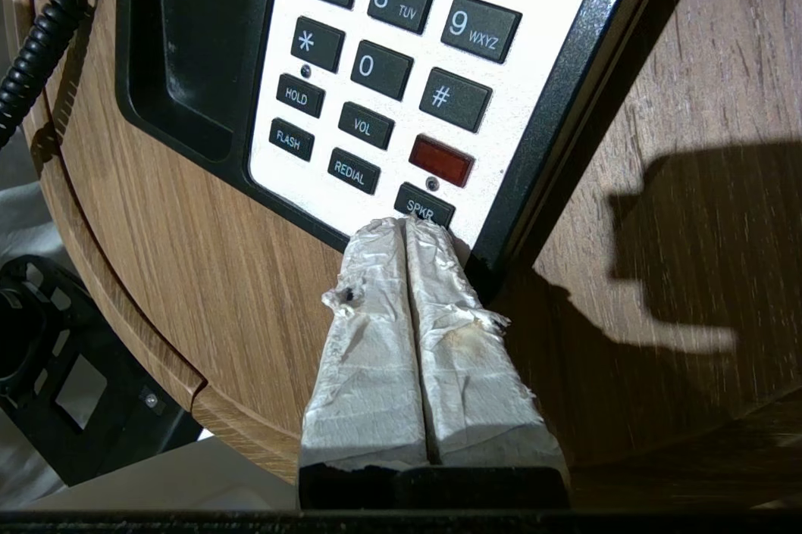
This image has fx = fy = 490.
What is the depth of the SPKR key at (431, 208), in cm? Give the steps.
Physical size ≈ 1.5 cm
Edges: (396, 194), (452, 217)
Size in pixels = sqrt((452 - 396)^2 + (217 - 194)^2) = 61 px
Distance = focal length * physical size / size in pixels = 490 * 1.5 / 61 = 12.0 cm
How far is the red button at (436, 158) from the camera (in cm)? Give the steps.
Physical size ≈ 1.5 cm
Edges: (412, 147), (469, 173)
Size in pixels = sqrt((469 - 412)^2 + (173 - 147)^2) = 63 px
Distance = focal length * physical size / size in pixels = 490 * 1.5 / 63 = 11.7 cm
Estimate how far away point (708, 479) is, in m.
0.120
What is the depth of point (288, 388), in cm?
20.1
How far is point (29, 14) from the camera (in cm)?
24.8
